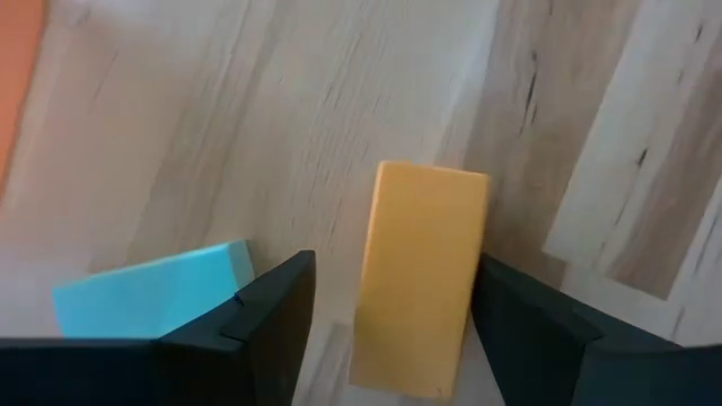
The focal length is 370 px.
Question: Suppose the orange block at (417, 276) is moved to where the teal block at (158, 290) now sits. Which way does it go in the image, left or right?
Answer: Left

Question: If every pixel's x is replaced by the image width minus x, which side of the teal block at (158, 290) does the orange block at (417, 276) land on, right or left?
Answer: Left

